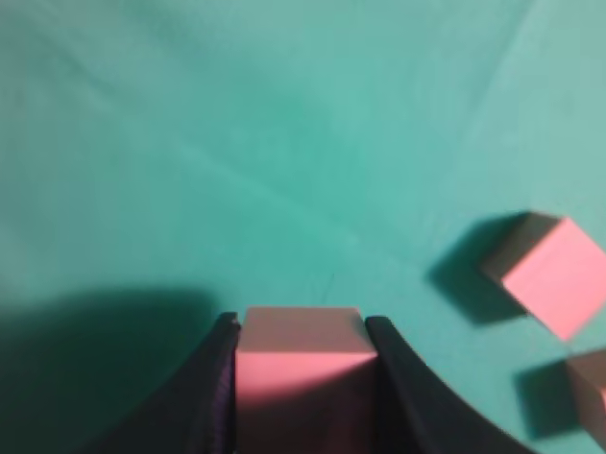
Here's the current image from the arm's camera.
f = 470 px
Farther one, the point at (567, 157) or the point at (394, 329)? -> the point at (567, 157)
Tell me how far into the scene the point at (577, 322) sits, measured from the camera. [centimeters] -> about 16 cm
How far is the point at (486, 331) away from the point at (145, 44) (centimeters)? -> about 18 cm
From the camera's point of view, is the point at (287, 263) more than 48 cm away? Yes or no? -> no
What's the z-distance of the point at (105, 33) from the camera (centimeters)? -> about 19 cm
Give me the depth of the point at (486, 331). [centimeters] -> about 19 cm
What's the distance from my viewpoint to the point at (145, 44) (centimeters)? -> about 19 cm
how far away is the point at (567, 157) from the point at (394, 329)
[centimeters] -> about 12 cm
